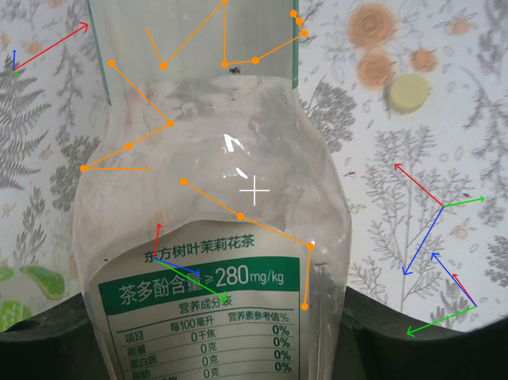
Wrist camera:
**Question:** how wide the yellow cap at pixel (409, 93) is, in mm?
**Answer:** I'd put it at 32 millimetres.

